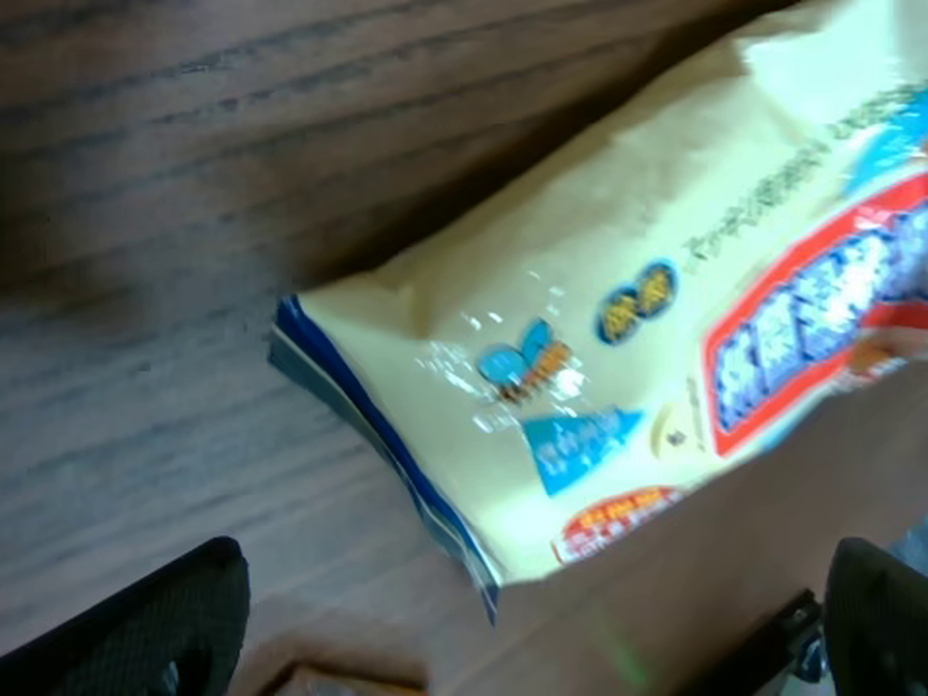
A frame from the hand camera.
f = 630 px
The fingertips would come level with the packet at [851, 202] after a forward move of 7.4 cm.
In the photo, the packet is found to the right of the gripper.
